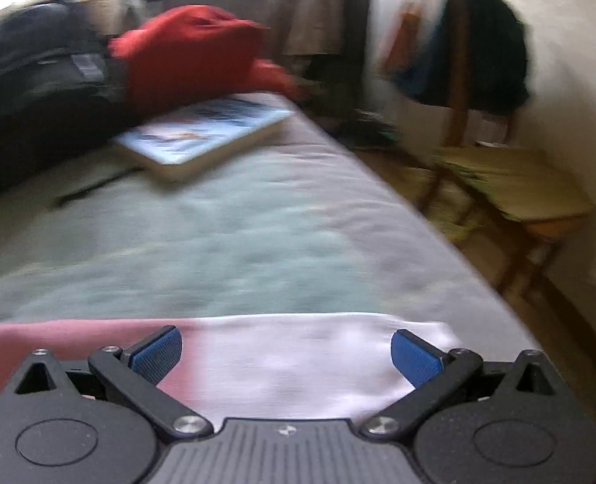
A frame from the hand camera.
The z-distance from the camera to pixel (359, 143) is 166.5 centimetres.
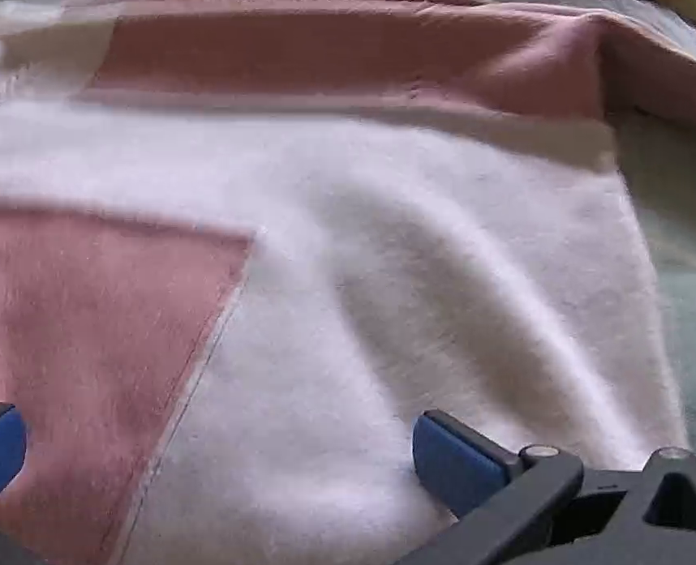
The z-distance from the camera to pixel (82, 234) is 20.4 centimetres.
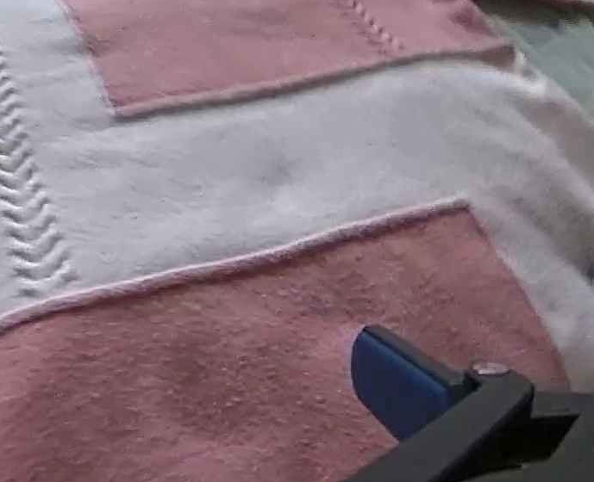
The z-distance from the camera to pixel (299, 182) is 29.0 centimetres.
